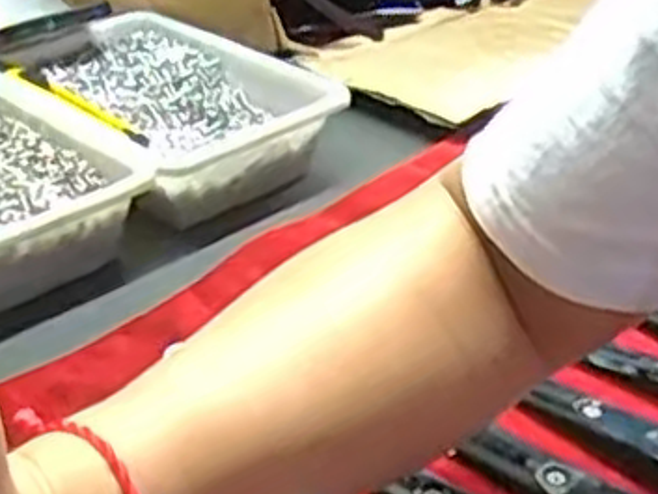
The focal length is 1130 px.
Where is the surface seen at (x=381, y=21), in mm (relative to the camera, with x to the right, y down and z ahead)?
(39, -173, 873)

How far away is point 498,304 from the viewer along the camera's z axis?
1.207ft

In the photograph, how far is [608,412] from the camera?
47.5 cm

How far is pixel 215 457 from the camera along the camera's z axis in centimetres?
28.9

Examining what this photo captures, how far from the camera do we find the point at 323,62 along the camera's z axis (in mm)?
804

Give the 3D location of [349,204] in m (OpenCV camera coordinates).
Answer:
(0.011, -0.024, 0.643)

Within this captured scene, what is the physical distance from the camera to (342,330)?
0.333 metres

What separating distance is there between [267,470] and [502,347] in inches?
3.89

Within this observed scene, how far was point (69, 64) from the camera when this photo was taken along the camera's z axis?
69.7 cm

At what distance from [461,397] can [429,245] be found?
50 millimetres

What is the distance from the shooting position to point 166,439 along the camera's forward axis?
28.1 cm

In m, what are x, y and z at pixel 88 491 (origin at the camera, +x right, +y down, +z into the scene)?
(-0.056, 0.057, 0.260)

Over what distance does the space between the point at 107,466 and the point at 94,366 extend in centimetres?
24.1

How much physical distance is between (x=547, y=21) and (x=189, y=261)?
42.1 centimetres

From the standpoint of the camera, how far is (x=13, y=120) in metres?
0.624

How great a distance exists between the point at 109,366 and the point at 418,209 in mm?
188

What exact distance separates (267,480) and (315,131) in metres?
0.378

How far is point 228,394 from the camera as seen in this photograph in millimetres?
299
